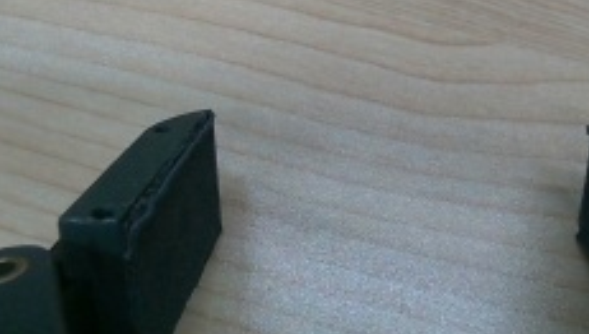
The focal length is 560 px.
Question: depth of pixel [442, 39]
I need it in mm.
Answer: 121 mm

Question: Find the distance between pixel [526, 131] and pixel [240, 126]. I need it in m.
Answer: 0.059 m

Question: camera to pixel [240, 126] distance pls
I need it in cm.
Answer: 11.7 cm

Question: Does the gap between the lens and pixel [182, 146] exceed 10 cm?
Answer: No

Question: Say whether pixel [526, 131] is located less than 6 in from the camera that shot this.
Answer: Yes

